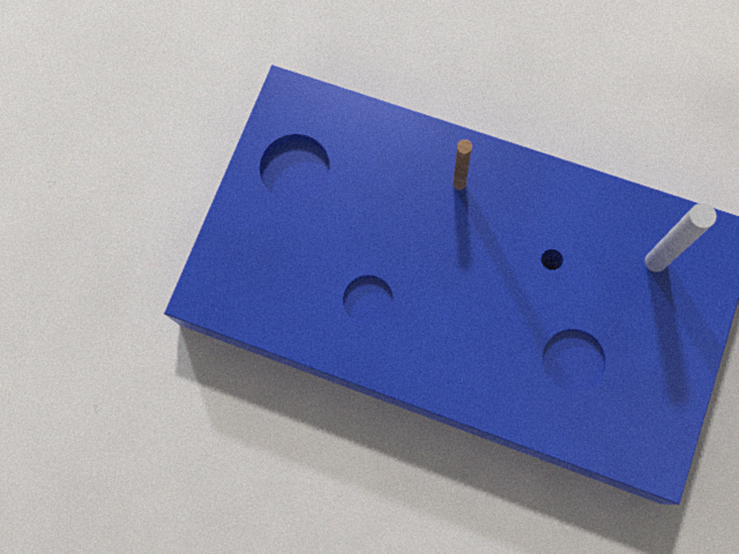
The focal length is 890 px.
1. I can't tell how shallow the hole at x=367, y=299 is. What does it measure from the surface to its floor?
0.003 m
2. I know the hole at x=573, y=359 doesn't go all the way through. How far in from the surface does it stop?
0.003 m
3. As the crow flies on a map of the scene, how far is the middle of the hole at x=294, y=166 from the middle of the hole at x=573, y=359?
0.121 m
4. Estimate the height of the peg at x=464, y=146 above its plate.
0.035 m
